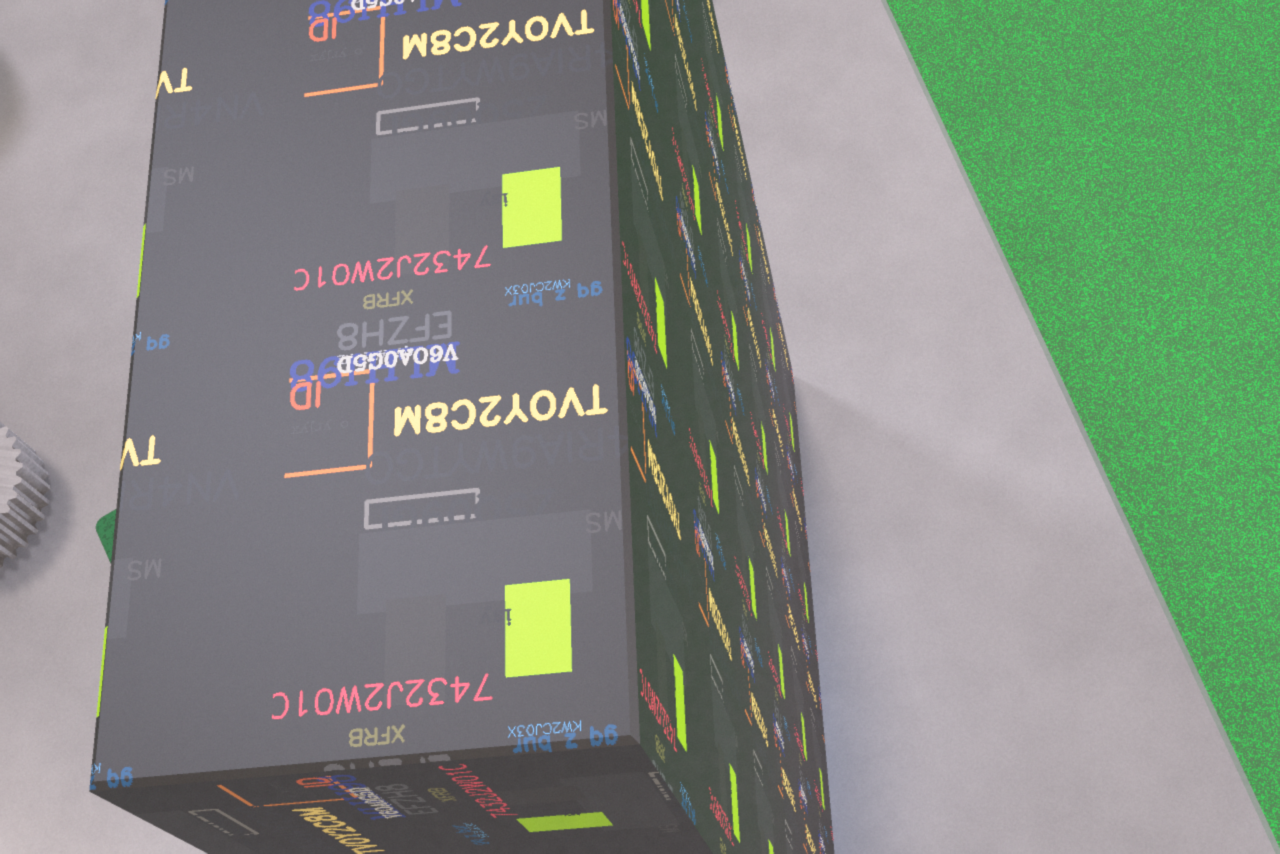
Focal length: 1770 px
please estimate depth for the surface at [317, 786]
Report lengths in centimetres. 18.4
What's the range from the camera to the surface at [121, 419] (centimetres)? 57.5
From this vantage point, how far off is the surface at [327, 73] (centimetres)? 21.6
Which is nearest the camera out of the surface at [810, 352] and the surface at [793, 647]? surface at [793, 647]
When you look at this picture and think about how far things are from the camera, which would you say is nearer, the surface at [923, 281] or the surface at [663, 381]? surface at [663, 381]
